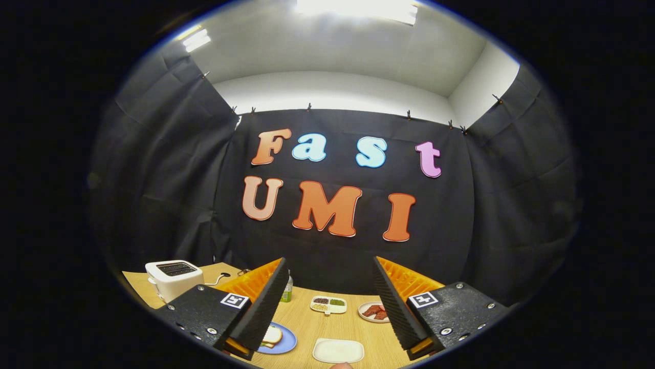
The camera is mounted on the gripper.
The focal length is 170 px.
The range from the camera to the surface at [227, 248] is 41 inches.
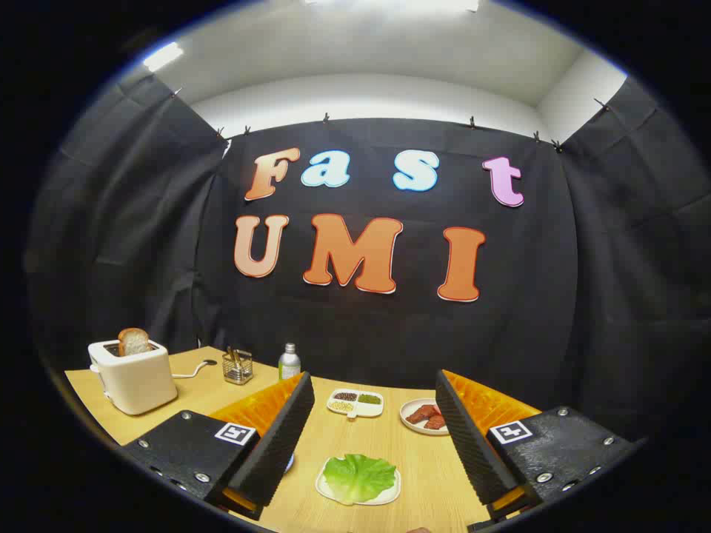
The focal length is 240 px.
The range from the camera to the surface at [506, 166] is 35 inches.
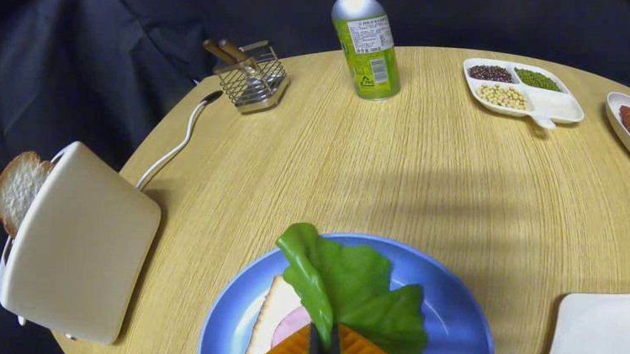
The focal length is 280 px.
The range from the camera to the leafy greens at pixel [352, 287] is 6 inches.
